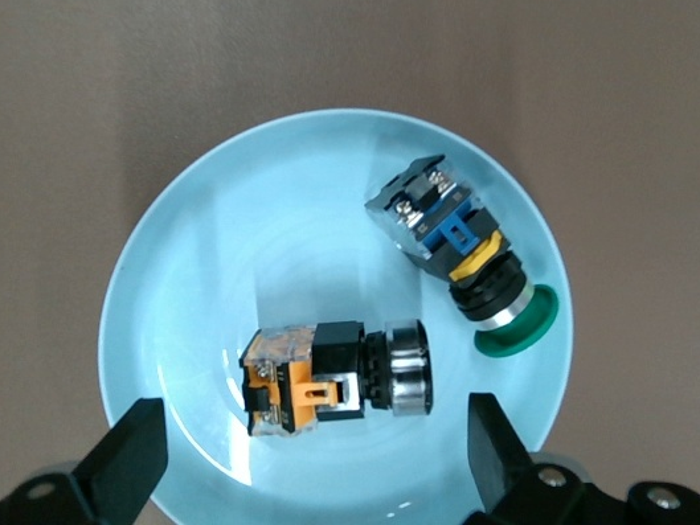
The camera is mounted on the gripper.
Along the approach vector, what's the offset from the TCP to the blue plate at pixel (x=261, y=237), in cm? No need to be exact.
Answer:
5 centimetres.
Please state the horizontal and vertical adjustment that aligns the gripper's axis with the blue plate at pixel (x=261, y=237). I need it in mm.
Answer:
Left 26 millimetres and up 49 millimetres.
